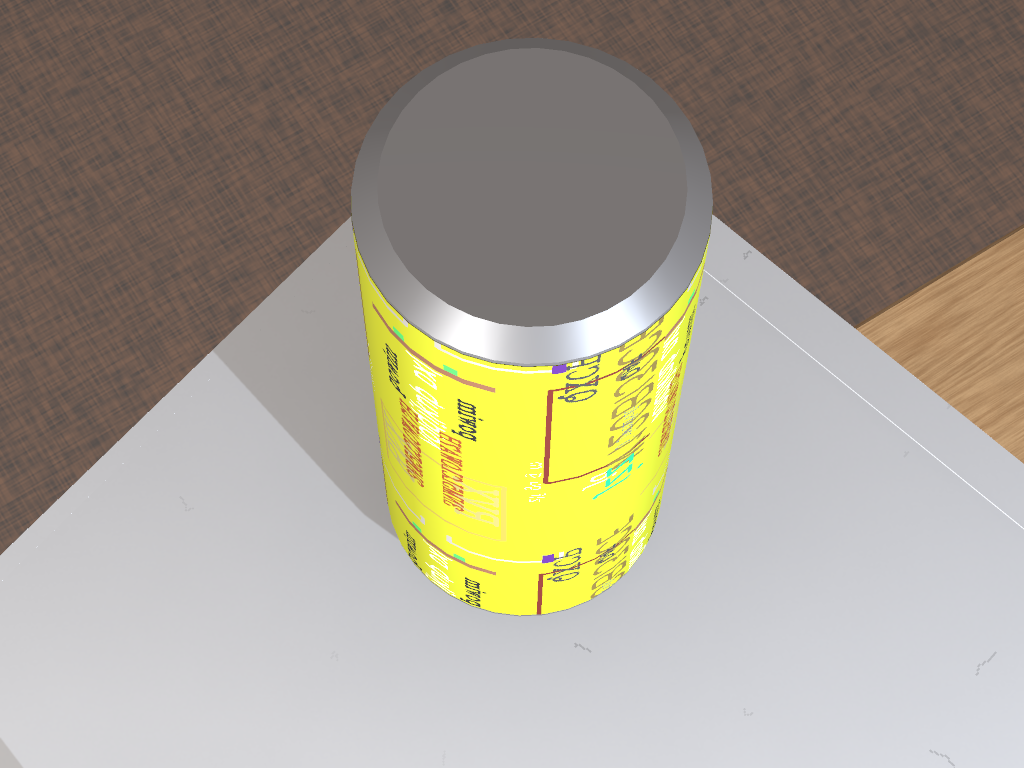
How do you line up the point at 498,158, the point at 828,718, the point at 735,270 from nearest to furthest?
1. the point at 498,158
2. the point at 828,718
3. the point at 735,270

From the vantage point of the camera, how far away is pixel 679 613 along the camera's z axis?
478 millimetres

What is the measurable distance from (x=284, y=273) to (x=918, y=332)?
2.638 ft

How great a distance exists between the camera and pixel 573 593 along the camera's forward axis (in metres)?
0.465

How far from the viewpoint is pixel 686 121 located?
371 millimetres

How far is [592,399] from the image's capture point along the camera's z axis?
0.374 meters

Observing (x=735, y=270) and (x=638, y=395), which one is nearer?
(x=638, y=395)

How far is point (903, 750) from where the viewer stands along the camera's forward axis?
1.537 feet

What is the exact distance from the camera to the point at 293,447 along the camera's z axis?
19.31 inches

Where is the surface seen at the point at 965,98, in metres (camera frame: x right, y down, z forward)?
(0.326, -0.205, 1.800)

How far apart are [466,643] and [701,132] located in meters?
1.340

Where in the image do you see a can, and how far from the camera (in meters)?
[528,314], 0.355 meters

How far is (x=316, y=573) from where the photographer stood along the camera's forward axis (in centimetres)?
48.1

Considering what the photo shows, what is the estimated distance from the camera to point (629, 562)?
1.546 ft

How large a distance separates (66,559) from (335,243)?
8.4 centimetres

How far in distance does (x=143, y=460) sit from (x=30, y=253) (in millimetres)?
1293

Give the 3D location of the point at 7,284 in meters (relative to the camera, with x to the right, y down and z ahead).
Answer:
(-0.351, -0.069, 1.742)

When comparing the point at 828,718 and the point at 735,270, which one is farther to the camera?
the point at 735,270
